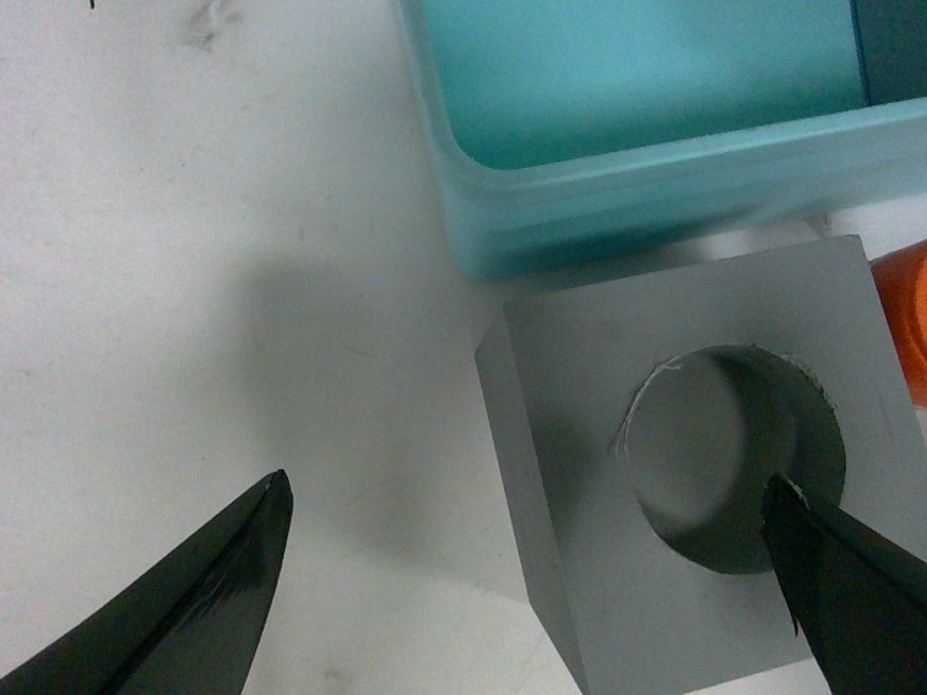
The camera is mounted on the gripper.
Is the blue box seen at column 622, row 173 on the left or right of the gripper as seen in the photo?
right
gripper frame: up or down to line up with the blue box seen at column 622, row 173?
up
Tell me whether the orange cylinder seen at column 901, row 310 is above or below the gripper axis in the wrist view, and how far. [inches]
up by 0.4
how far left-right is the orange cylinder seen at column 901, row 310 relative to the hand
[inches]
right by 3.8
